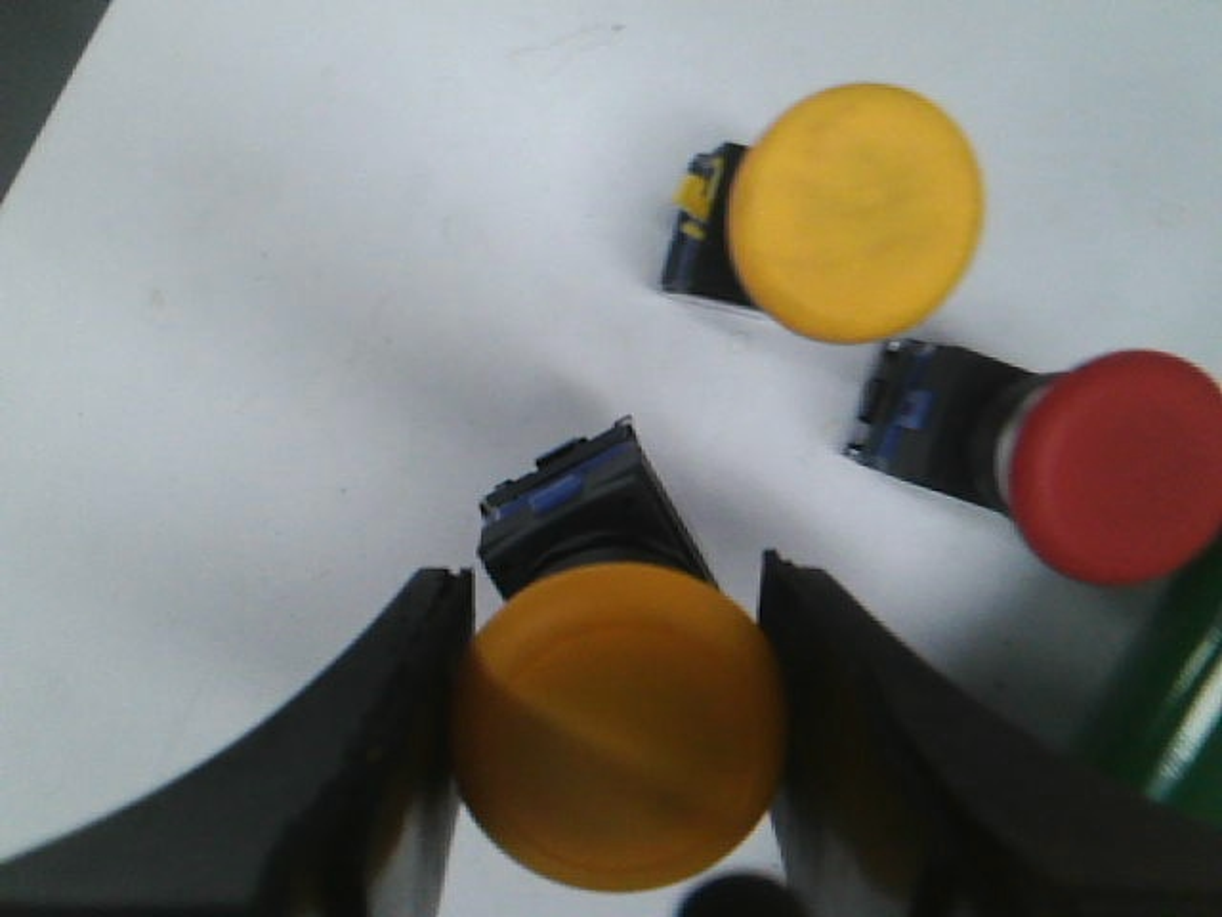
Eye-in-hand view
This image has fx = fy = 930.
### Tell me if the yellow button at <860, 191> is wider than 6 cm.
No.

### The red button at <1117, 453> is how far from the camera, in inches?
Looks like 5.7 in.

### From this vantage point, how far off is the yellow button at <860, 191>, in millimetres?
It's 134 mm away.

